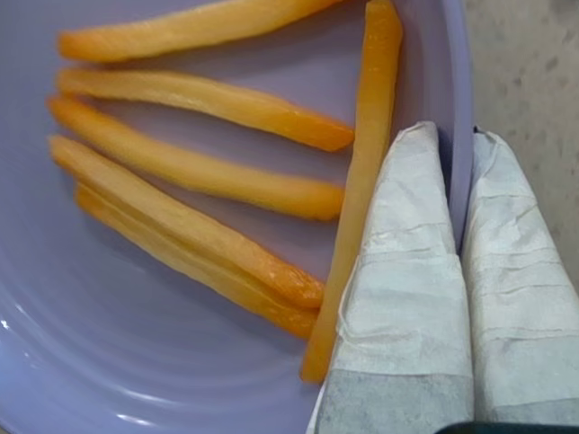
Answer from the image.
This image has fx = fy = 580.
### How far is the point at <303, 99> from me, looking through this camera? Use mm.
166 millimeters.

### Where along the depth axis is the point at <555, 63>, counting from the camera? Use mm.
138 millimeters.

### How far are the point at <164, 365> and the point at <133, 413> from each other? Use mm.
17 millimeters.

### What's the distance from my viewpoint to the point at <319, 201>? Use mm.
164 millimeters.

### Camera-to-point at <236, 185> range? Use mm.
174 millimeters.

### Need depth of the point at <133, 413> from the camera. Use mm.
204 millimeters.

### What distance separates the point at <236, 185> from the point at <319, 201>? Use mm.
26 millimeters.

